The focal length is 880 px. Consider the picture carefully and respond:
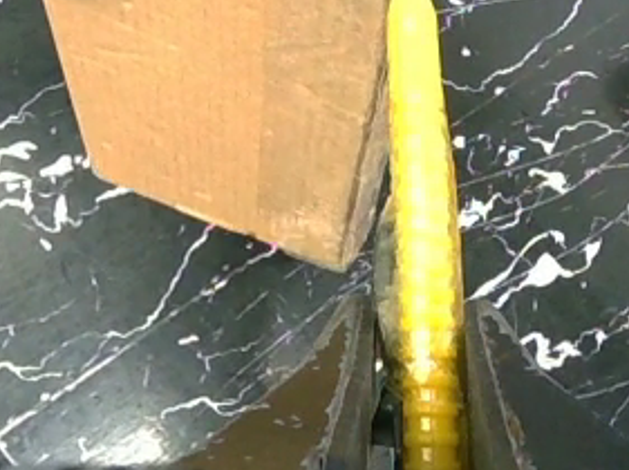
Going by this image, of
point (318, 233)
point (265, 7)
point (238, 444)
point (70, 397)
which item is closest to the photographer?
point (238, 444)

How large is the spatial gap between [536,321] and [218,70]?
0.898 feet

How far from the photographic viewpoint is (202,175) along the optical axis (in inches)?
10.50

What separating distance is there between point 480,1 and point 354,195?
0.251 m

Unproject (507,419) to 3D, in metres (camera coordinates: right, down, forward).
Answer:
(0.020, 0.019, 0.089)

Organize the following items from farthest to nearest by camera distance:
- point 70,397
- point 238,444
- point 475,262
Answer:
point 475,262, point 70,397, point 238,444

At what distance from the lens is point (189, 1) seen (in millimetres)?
205

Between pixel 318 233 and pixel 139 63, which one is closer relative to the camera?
pixel 139 63

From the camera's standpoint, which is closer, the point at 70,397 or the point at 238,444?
the point at 238,444

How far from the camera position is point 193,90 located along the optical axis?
233mm

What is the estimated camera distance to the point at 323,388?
10.1 cm

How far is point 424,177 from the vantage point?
127mm

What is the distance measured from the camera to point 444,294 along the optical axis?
122mm

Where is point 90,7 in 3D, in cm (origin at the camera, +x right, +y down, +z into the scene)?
(-5.4, -5.6, 22.1)

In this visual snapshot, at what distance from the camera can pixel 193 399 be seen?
41.9 centimetres

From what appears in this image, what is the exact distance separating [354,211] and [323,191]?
0.042 feet

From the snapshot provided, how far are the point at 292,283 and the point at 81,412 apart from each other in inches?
4.34

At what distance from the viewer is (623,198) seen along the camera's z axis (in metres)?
0.456

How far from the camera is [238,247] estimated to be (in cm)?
43.0

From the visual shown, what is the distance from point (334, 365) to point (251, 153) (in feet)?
0.480

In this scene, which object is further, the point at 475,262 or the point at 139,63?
the point at 475,262

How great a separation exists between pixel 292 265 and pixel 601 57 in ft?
0.669

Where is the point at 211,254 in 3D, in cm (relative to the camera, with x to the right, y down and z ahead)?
(-4.8, 0.9, 42.7)
